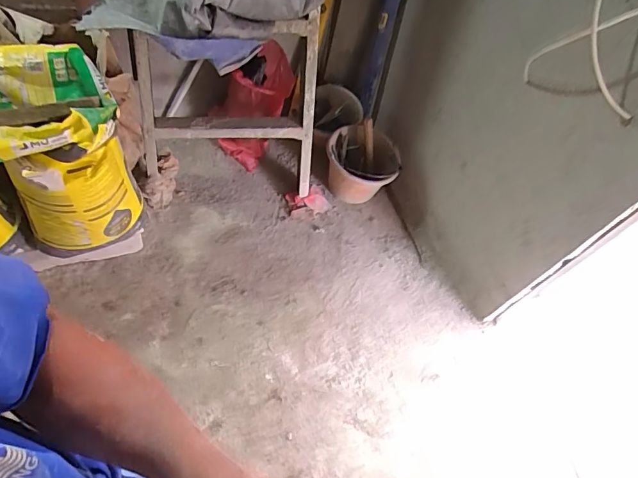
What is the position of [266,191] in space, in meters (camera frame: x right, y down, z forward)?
(-0.219, -0.192, 1.712)

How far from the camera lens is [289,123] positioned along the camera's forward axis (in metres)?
1.478

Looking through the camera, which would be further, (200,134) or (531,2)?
(200,134)

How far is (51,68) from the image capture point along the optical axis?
99.9cm

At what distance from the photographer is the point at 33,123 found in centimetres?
94.7

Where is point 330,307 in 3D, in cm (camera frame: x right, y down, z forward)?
(2.9, 23.1, 147.8)

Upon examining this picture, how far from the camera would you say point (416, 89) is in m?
1.637

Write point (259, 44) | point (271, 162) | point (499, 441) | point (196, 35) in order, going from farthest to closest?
point (271, 162), point (499, 441), point (259, 44), point (196, 35)

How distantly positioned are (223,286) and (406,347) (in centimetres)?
63.2

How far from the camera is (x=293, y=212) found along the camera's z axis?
1.652m

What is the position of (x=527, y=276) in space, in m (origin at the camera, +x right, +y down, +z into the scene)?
(0.571, 0.103, 1.306)

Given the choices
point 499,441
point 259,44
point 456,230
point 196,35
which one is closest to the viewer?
point 196,35

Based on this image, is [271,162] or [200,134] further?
[271,162]

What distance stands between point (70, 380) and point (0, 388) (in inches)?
1.82

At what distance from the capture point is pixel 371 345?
56.27 inches

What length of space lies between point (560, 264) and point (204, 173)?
125.1 centimetres

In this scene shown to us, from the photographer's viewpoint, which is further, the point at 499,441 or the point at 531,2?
the point at 499,441

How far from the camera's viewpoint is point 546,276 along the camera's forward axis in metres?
1.274

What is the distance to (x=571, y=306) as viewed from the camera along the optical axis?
5.081 ft

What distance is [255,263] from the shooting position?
58.67 inches

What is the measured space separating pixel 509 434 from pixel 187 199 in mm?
1311

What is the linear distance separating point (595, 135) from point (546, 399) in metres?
0.823

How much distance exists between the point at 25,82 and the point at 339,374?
1.184 m
